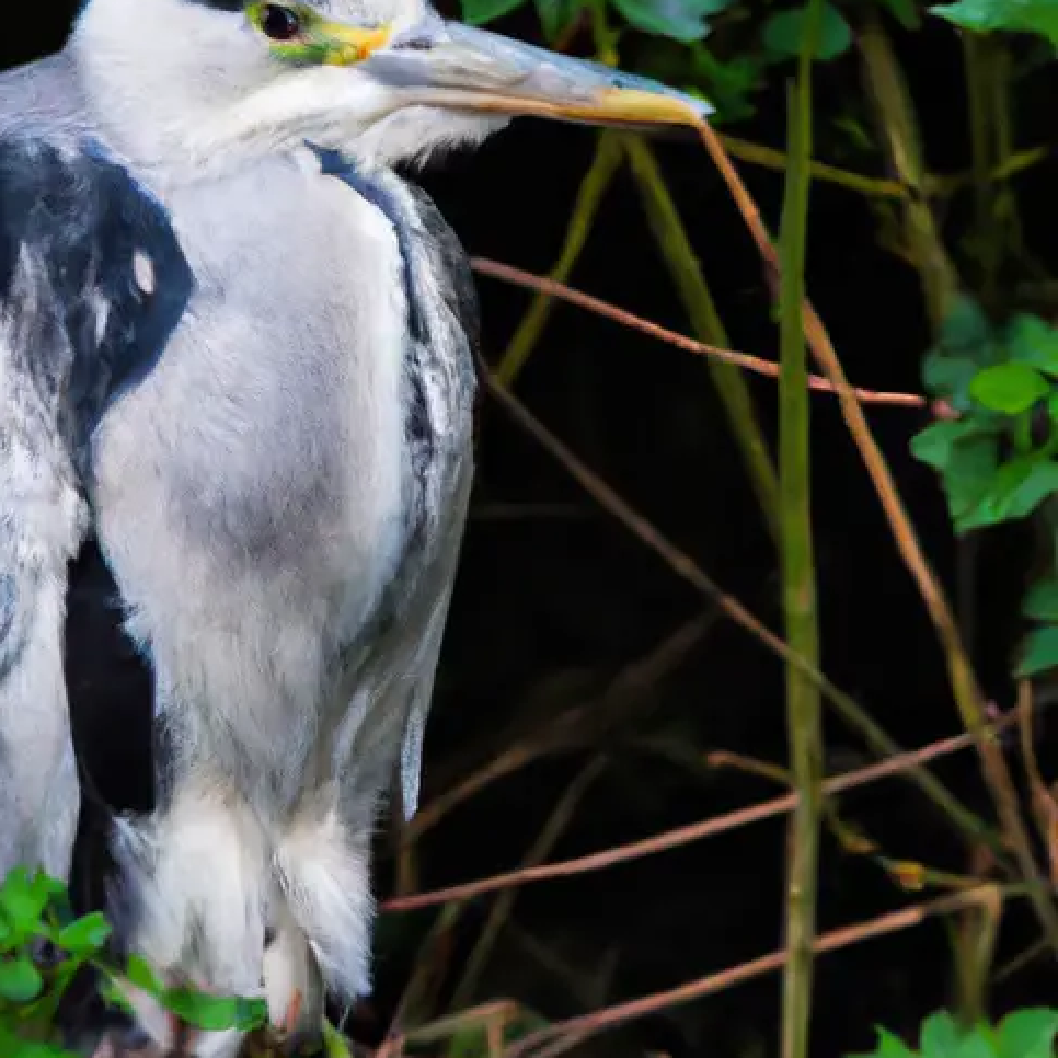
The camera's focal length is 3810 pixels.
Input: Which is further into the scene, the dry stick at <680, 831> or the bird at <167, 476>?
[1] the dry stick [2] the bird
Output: 1
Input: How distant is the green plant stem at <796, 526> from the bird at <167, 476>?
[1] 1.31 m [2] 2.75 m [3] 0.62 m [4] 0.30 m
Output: 4
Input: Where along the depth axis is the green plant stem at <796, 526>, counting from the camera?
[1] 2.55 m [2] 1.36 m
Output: 2
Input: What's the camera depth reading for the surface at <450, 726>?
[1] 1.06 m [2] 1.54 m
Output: 2
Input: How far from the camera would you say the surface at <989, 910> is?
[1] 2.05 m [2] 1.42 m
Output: 2
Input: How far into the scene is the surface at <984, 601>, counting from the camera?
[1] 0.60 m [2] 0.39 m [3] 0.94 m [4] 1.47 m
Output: 4
